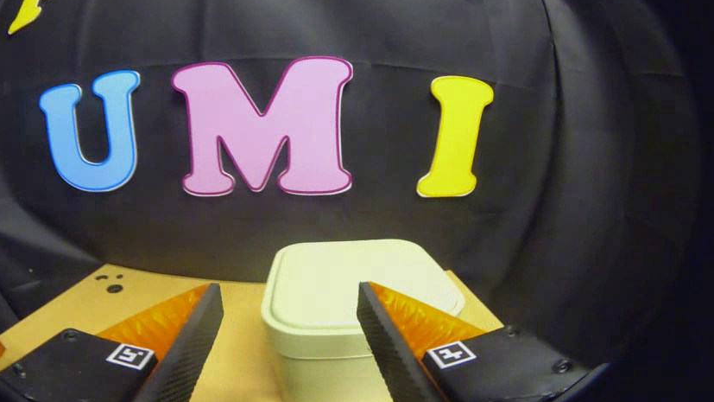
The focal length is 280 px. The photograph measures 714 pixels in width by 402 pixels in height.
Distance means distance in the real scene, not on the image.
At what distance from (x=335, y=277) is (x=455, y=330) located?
0.21 meters

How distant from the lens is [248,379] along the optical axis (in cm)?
37.6

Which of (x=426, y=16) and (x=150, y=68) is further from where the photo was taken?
(x=426, y=16)

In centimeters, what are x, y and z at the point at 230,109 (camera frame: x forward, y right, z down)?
(44.3, -22.7, -18.9)

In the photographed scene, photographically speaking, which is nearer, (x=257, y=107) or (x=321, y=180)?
(x=257, y=107)

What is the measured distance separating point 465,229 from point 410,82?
430 millimetres

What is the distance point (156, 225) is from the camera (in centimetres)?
53.1

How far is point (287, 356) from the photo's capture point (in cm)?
20.9

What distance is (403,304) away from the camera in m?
0.12

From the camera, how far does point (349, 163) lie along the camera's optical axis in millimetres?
542

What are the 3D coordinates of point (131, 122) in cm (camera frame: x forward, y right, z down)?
(40.3, -44.7, -17.4)

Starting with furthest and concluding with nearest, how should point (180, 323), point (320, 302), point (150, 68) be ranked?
1. point (150, 68)
2. point (320, 302)
3. point (180, 323)

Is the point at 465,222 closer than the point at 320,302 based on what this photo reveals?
No

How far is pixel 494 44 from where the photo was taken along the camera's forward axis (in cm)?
48.3

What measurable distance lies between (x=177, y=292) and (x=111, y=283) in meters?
0.24

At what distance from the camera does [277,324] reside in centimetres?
21.0

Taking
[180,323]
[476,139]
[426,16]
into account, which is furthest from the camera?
[476,139]

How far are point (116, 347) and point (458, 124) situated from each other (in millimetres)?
621

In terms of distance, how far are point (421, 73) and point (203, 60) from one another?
423 millimetres

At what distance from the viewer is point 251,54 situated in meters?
0.41

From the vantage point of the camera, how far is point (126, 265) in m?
0.62

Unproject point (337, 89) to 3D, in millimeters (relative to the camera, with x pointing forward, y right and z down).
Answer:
(468, -29, -227)

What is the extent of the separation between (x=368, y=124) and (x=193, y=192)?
389mm
